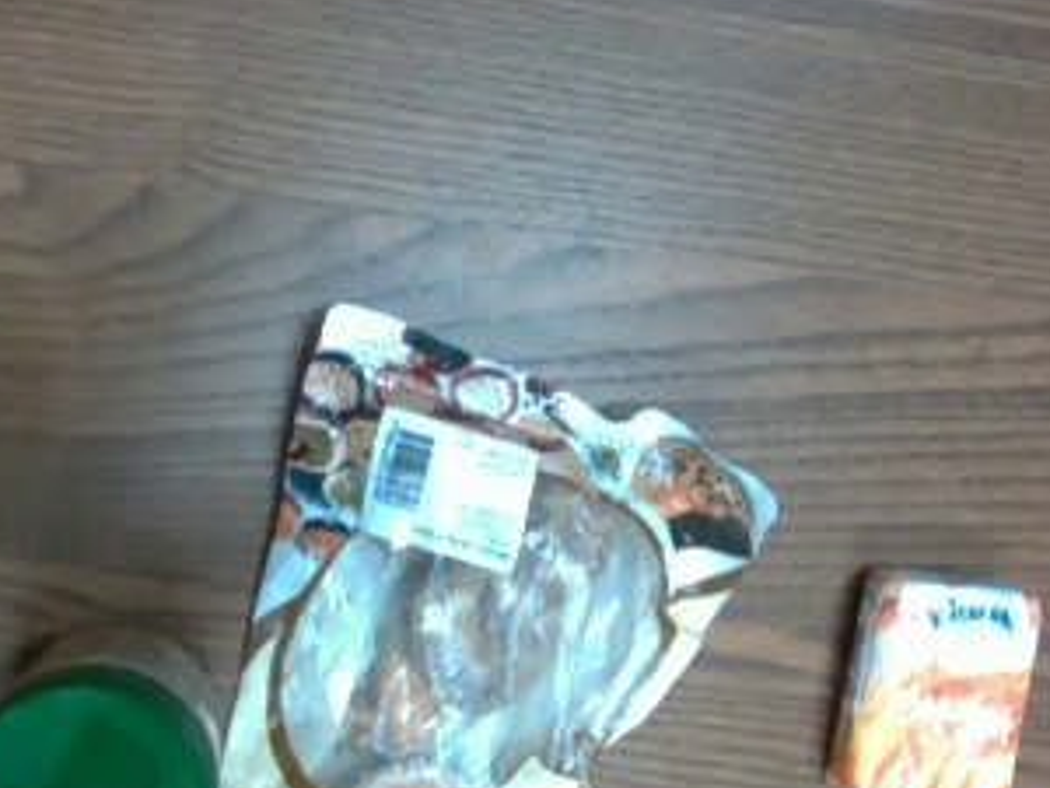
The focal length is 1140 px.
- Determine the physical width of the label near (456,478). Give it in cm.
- about 4.8 cm
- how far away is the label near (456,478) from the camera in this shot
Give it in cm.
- about 33.9 cm
